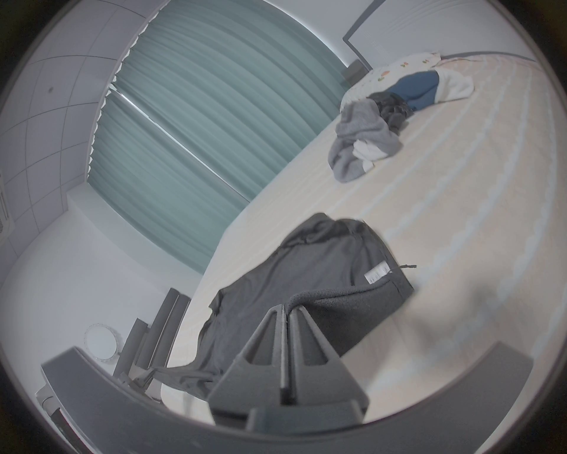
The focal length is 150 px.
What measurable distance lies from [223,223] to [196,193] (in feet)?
1.598

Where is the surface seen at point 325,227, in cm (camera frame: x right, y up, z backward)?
(7.5, 0.1, -26.5)

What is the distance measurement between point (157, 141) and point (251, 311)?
197.4cm

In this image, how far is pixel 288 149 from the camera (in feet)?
4.599

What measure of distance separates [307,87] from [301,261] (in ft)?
5.144

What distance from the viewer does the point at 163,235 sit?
75.93 inches

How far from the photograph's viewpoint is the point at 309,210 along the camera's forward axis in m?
0.412

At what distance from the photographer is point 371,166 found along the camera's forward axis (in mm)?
305

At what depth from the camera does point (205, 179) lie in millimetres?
1535

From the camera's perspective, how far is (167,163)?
54.95 inches

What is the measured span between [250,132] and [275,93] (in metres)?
0.433

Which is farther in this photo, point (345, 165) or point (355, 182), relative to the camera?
point (345, 165)

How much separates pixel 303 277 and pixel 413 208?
0.214 meters

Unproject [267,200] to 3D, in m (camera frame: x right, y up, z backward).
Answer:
(-0.086, 0.154, -0.875)

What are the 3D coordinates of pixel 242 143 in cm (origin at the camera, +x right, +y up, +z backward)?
(-39.5, 82.2, -135.6)

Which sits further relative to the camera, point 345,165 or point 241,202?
point 241,202

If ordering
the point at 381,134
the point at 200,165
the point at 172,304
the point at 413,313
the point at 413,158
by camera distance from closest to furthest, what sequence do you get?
1. the point at 413,313
2. the point at 413,158
3. the point at 381,134
4. the point at 200,165
5. the point at 172,304

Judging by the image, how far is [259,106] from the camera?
117.3 centimetres

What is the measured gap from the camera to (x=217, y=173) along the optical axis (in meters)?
1.505

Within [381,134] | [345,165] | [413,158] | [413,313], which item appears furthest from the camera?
[345,165]

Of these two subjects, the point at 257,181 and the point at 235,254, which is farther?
the point at 257,181

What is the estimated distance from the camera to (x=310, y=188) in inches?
20.07

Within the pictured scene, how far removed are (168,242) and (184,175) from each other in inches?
45.38
